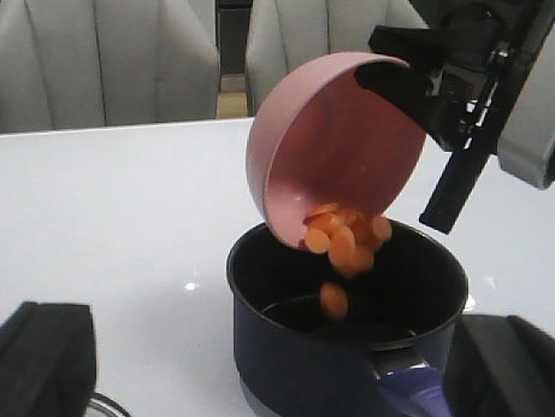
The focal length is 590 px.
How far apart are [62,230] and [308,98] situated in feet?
1.338

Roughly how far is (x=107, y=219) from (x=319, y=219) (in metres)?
0.337

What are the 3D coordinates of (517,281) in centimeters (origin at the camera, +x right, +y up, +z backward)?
(22.8, -7.0, -56.9)

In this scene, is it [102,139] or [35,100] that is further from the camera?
[35,100]

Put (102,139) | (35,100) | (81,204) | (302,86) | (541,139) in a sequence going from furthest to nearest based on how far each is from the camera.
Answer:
(35,100)
(102,139)
(81,204)
(302,86)
(541,139)

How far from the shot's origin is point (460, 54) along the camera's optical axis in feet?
1.053

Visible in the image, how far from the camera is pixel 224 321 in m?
0.501

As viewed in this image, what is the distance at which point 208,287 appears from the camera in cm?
54.1

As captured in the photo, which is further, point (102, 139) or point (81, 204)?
point (102, 139)

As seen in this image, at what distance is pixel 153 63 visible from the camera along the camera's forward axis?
1.294 m

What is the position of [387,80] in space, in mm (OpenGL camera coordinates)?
(63, 74, -342)

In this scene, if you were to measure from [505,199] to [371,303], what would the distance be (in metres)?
0.310

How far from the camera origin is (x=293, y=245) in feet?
1.229

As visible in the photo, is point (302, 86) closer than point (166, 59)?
Yes

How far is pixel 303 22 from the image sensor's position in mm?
1366

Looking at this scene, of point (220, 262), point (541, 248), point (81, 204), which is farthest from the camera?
point (81, 204)

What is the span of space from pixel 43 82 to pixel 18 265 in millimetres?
776

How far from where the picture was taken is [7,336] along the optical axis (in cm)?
8.3

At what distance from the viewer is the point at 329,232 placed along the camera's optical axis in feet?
1.245

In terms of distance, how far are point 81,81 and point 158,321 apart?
92.3 centimetres

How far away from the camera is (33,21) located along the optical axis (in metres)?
1.202

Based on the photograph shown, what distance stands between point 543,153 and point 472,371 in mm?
193

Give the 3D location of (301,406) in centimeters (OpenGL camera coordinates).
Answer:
(1.6, -13.1, -39.0)
